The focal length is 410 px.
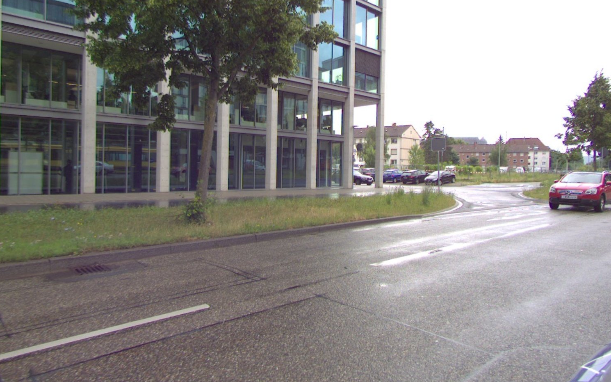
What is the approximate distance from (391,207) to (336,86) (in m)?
16.7

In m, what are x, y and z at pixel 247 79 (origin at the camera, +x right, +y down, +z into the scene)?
(-1.81, -3.32, 12.35)

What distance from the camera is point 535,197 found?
78.0 feet

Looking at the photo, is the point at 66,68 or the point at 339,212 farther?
the point at 66,68

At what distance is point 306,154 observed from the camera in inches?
1121

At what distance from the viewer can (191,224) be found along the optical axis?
932cm

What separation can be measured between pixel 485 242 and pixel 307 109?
20.8m

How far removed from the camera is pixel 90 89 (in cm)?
1761

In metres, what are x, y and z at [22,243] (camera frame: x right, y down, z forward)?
(-4.87, 0.89, 6.66)

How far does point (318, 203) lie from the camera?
15.6 m

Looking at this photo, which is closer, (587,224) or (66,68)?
(587,224)

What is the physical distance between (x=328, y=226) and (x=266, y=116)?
54.1 ft

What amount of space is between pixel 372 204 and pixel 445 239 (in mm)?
6547

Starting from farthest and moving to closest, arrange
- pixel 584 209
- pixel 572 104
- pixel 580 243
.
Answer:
1. pixel 572 104
2. pixel 584 209
3. pixel 580 243

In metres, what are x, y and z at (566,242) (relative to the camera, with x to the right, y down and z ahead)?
(5.49, 1.02, 9.27)

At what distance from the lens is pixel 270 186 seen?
2576cm

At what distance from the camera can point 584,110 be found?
3738 centimetres

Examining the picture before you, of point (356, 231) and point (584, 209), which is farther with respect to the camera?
point (584, 209)

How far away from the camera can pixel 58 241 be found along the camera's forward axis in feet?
23.2

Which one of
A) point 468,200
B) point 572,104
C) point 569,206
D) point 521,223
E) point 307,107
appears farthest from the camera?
point 572,104

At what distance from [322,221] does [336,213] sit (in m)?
1.55

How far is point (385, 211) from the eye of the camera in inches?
527

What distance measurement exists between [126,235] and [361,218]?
6434 mm
